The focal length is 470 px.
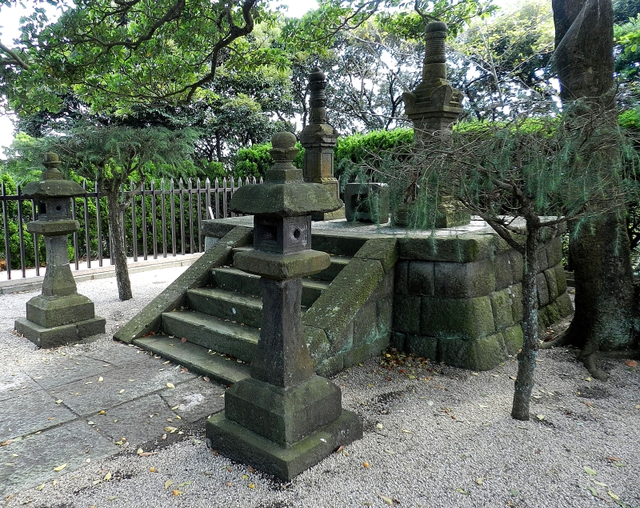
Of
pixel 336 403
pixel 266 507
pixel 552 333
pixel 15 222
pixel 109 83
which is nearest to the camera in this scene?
pixel 266 507

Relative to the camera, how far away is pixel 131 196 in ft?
25.7

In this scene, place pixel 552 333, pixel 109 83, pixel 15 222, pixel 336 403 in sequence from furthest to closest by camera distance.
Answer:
pixel 15 222, pixel 109 83, pixel 552 333, pixel 336 403

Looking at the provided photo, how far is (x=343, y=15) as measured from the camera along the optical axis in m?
7.86

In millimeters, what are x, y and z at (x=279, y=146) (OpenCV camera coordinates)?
(-259, -694, 3043)

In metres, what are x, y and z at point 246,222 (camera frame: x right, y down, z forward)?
(-1.09, -0.48, 7.04)

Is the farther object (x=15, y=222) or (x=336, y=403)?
(x=15, y=222)

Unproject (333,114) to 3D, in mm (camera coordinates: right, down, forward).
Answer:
(600, -6366, 21547)

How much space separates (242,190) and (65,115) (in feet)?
59.6

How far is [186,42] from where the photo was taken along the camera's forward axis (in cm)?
674

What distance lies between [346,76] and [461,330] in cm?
1834

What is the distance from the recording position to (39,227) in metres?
5.34

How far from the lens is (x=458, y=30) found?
8.48 meters

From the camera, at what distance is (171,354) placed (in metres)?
4.71

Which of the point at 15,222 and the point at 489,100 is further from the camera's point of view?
the point at 15,222

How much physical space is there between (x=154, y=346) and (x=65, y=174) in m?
3.36

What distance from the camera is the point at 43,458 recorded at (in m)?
3.05

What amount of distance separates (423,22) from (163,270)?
22.9 ft

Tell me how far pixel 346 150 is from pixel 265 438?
9.32 metres

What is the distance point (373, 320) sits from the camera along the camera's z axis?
15.2 feet

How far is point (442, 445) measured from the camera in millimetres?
3182

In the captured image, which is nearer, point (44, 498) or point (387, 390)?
point (44, 498)

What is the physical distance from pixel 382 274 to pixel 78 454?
9.43 ft
